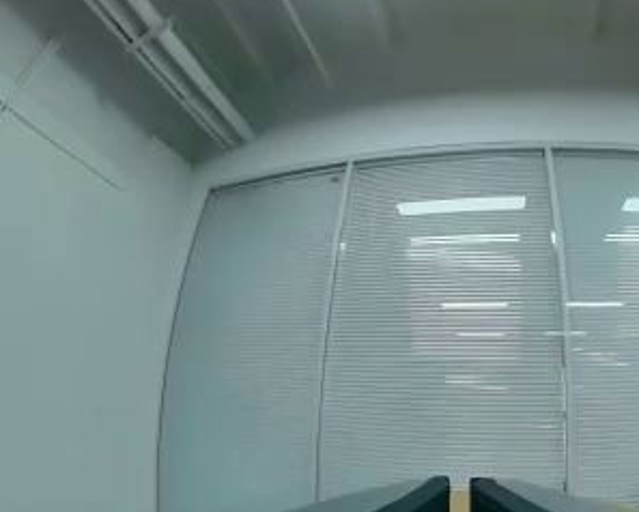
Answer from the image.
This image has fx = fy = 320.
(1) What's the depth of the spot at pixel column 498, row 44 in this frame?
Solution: Depth: 1.68 metres.
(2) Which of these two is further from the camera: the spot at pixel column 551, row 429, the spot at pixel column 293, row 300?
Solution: Probably the spot at pixel column 293, row 300.
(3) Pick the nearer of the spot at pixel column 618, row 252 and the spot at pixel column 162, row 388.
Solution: It looks like the spot at pixel column 618, row 252 is nearer.
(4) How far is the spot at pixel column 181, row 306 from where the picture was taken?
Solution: 1.97 metres from the camera.
